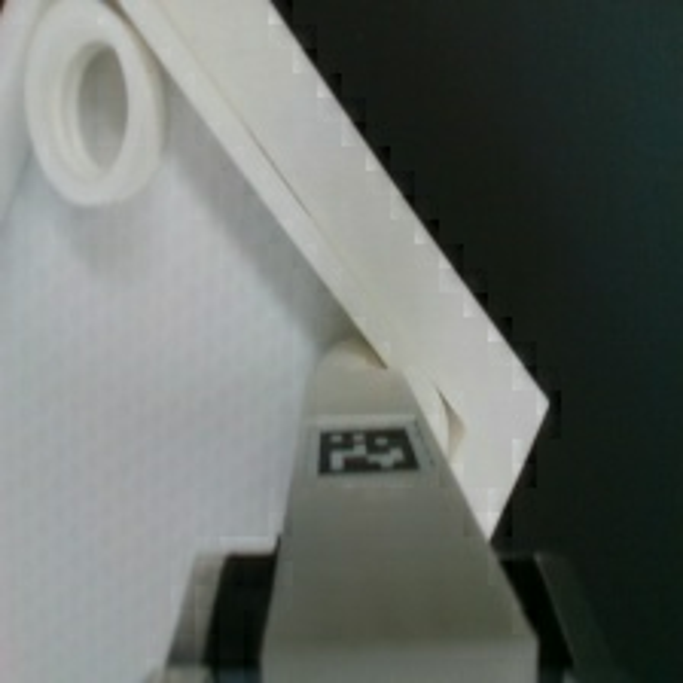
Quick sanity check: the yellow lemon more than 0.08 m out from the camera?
Not in this picture

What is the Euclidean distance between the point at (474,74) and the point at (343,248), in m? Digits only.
0.066

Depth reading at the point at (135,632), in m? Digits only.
0.188

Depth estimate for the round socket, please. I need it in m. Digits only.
0.165

